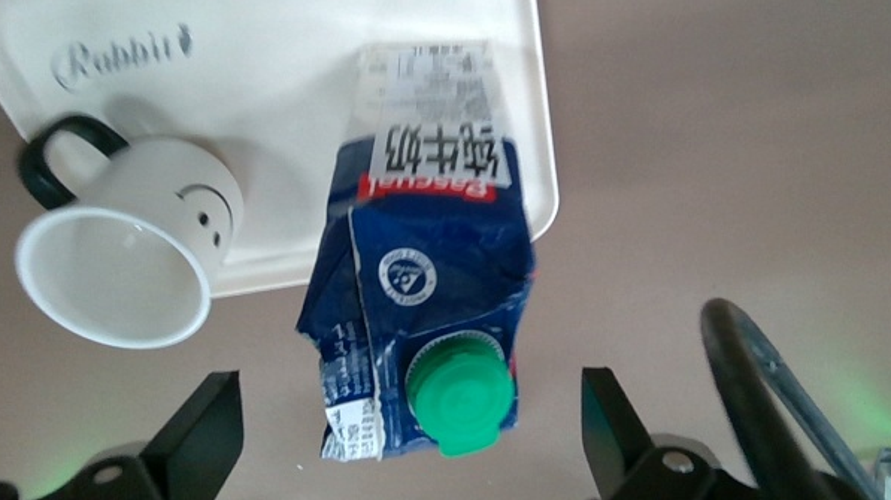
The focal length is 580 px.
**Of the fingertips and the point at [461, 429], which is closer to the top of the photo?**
The fingertips are closer to the top edge than the point at [461, 429].

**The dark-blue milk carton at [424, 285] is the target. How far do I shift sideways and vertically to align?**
Go 0.004 metres right and 0.025 metres up.

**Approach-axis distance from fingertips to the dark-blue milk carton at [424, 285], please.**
Approx. 0.008 metres.

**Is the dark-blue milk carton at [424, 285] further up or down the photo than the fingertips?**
The dark-blue milk carton at [424, 285] is further up in the photo.

